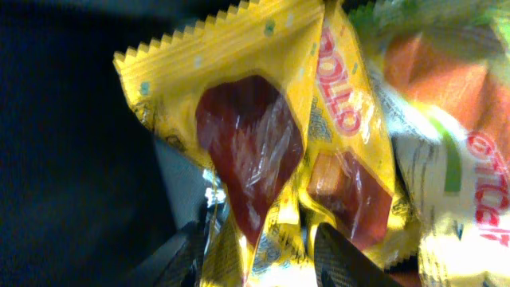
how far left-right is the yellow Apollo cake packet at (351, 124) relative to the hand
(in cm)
right: 3.1
